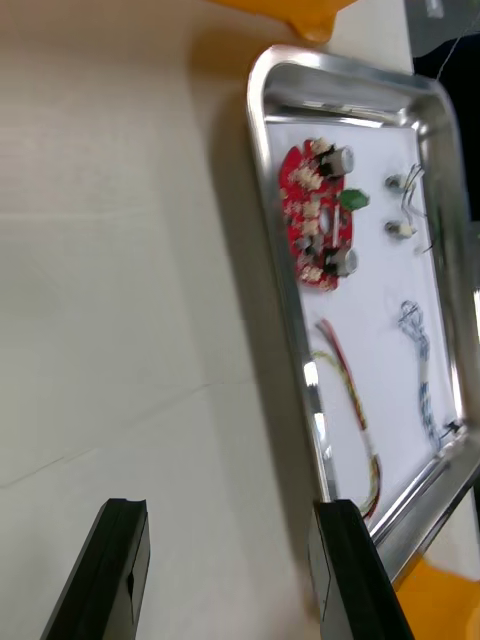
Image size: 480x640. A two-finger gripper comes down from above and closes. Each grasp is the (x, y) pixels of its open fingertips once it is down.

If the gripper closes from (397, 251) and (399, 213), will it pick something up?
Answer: Yes

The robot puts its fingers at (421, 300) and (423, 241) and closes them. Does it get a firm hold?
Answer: No

